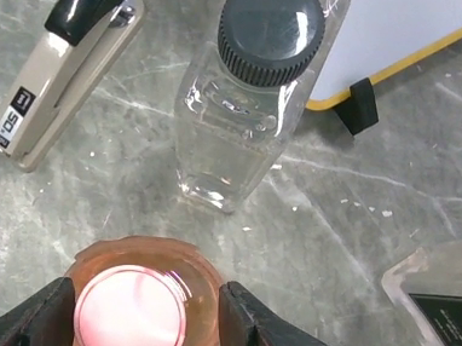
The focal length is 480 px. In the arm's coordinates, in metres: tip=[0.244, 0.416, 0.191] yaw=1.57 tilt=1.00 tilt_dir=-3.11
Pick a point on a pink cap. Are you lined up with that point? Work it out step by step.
Pink cap: pixel (130, 310)
Where the gripper would land if it went straight down: (155, 285)
Error right in the image ≈ -0.007 m
Error up in the image ≈ -0.008 m
Image right, in the arm's axes = (cos(yaw), sin(yaw)) = (cos(1.57), sin(1.57)) = (0.001, 1.000)
Image up, in the arm's axes = (-sin(yaw), cos(yaw)) = (-1.000, 0.001)
Move = error right × image right + error up × image up = -0.007 × (0.001, 1.000) + (-0.008) × (-1.000, 0.001) = (0.008, -0.007) m
Goal = tip + move = (0.244, 0.416) + (0.008, -0.007) = (0.252, 0.409) m
Length of the move = √(0.008² + (-0.007)²) = 0.011 m
Lined up (within 0.02 m)? 0.011 < 0.02, so yes
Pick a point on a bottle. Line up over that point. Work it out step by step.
Bottle: pixel (250, 76)
Where the gripper would land if it went straight down: (155, 285)
Error right in the image ≈ 0.032 m
Error up in the image ≈ 0.071 m
Image right, in the arm's axes = (cos(yaw), sin(yaw)) = (cos(1.57), sin(1.57)) = (0.001, 1.000)
Image up, in the arm's axes = (-sin(yaw), cos(yaw)) = (-1.000, 0.001)
Move = error right × image right + error up × image up = 0.032 × (0.001, 1.000) + 0.071 × (-1.000, 0.001) = (-0.071, 0.032) m
Goal = tip + move = (0.244, 0.416) + (-0.071, 0.032) = (0.173, 0.448) m
Length of the move = √((-0.071)² + 0.032²) = 0.078 m
Lined up before moving (within 0.02 m)? 0.078 ≥ 0.02, so no
